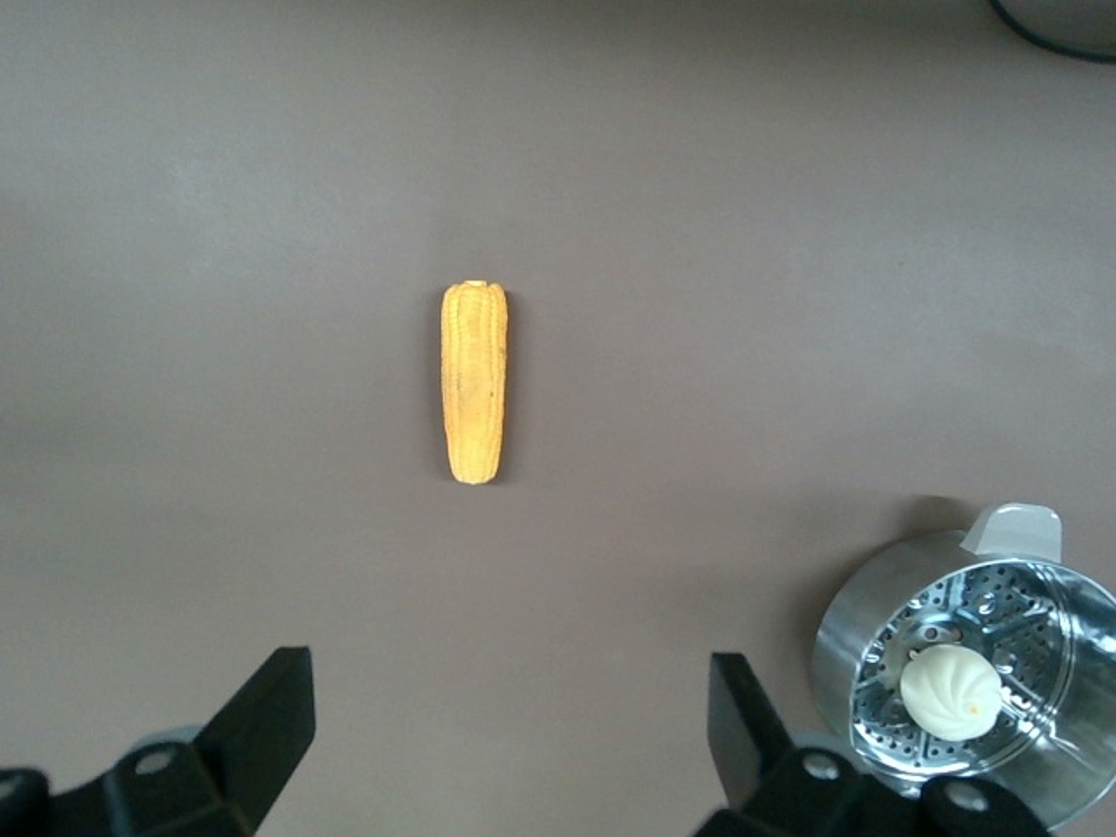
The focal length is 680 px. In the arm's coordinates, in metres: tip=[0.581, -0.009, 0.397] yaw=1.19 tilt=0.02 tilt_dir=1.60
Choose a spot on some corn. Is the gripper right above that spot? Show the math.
Corn: pixel (475, 306)
Going straight down, the gripper lands at: (536, 440)
Offset right in the picture ≈ -0.043 m
Offset up in the picture ≈ 0.109 m
Picture right, in the arm's axes = (cos(yaw), sin(yaw)) = (cos(1.19), sin(1.19)) = (0.372, 0.928)
Picture up, in the arm's axes = (-sin(yaw), cos(yaw)) = (-0.928, 0.372)
Move = offset right * picture right + offset up * picture up = -0.043 * (0.372, 0.928) + 0.109 * (-0.928, 0.372) = (-0.117, 0.001) m
New position = tip + move = (0.581, -0.009) + (-0.117, 0.001) = (0.464, -0.008) m
Distance to move = sqrt((-0.117)^2 + 0.001^2) = 0.117 m
Lined up (within 0.02 m)? 0.117 >= 0.02, so no
